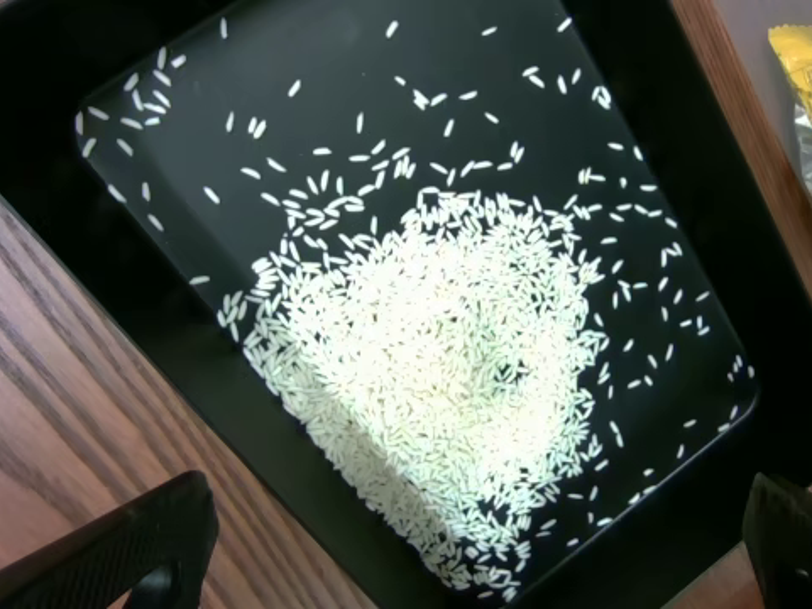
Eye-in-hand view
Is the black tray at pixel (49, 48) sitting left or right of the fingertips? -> left
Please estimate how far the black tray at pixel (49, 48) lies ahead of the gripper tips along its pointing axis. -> 3.5 inches
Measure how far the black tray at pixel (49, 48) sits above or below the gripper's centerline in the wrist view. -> up 2.8 inches
